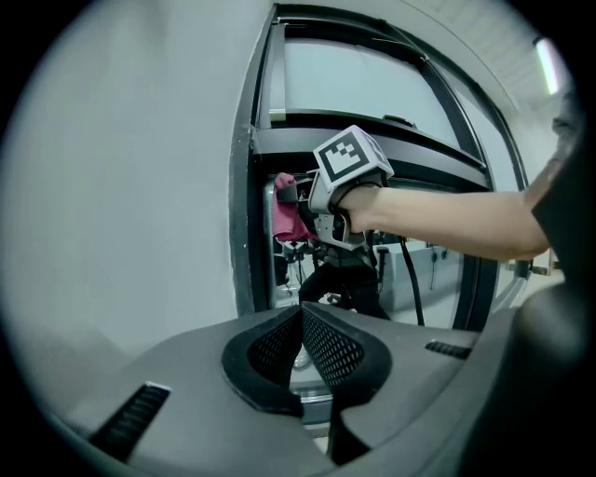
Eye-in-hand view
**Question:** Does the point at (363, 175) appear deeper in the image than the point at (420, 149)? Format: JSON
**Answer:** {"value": false}

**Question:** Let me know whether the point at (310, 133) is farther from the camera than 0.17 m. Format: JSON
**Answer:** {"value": true}

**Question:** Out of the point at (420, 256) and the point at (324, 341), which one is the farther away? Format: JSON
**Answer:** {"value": "point at (420, 256)"}

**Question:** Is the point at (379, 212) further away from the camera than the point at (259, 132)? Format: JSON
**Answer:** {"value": false}

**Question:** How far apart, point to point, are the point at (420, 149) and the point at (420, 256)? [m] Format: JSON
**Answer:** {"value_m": 1.234}

